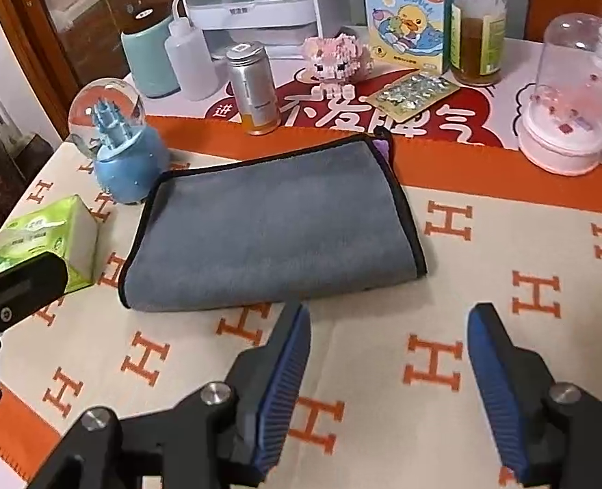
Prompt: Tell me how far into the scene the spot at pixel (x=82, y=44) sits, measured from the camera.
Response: 121.6cm

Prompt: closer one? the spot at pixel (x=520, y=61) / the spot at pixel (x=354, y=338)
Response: the spot at pixel (x=354, y=338)

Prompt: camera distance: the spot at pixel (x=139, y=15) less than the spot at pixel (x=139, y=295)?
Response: no

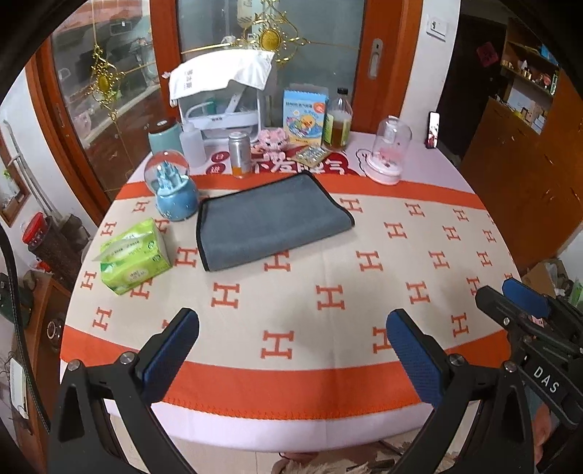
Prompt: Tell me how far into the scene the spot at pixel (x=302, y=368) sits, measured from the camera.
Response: 29.4cm

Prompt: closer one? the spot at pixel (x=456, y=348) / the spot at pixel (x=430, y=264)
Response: the spot at pixel (x=456, y=348)

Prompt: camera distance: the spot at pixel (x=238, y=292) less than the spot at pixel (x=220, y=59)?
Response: yes

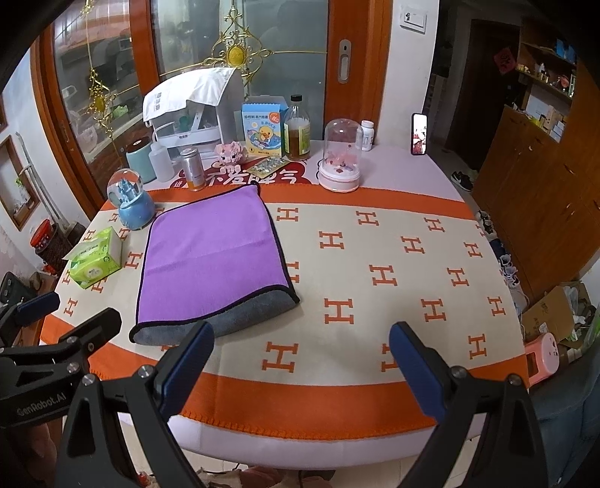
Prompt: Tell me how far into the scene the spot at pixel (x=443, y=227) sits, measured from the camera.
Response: 47.9cm

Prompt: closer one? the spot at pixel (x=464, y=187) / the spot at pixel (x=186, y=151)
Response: the spot at pixel (x=186, y=151)

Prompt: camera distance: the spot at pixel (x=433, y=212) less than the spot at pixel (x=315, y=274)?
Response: no

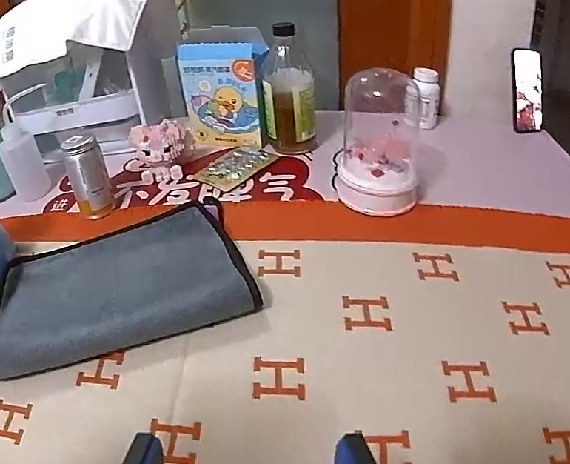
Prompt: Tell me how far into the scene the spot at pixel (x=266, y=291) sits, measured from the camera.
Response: 46.6cm

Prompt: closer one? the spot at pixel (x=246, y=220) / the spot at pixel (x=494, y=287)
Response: the spot at pixel (x=494, y=287)

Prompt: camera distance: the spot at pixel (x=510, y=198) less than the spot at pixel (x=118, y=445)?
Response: no

